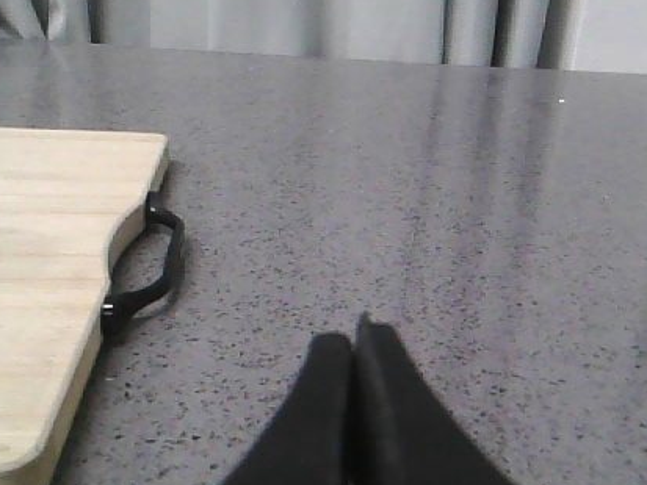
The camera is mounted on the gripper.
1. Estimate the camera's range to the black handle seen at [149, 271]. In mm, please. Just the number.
350
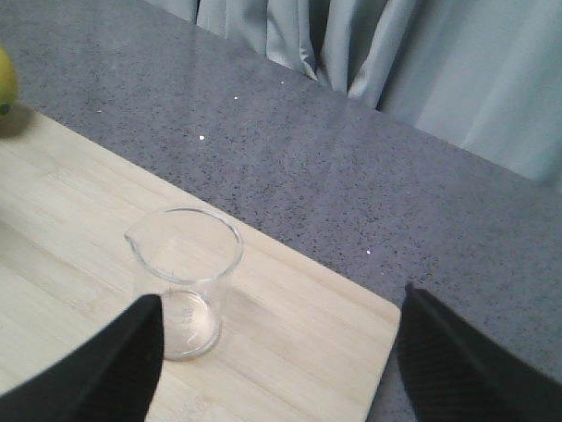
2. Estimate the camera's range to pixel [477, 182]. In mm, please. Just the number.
485
